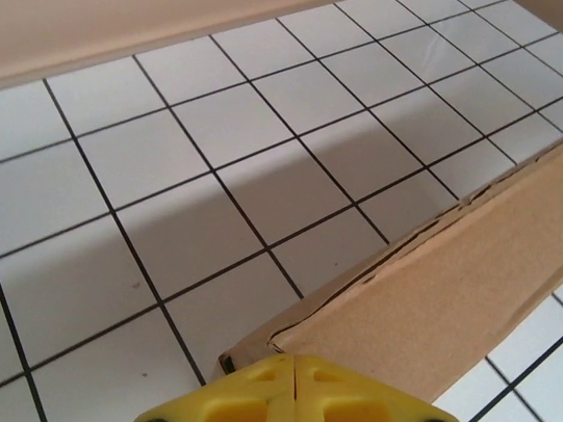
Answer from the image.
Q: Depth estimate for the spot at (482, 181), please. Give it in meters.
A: Its depth is about 0.437 m.
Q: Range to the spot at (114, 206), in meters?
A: Estimated at 0.368 m.
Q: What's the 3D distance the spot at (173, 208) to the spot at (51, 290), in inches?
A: Just about 4.6 in.
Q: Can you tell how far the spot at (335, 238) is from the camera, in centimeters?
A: 37.4 cm, roughly.
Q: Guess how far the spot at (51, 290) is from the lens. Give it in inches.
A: It's about 12.5 in away.
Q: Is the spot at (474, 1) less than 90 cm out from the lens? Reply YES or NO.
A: YES
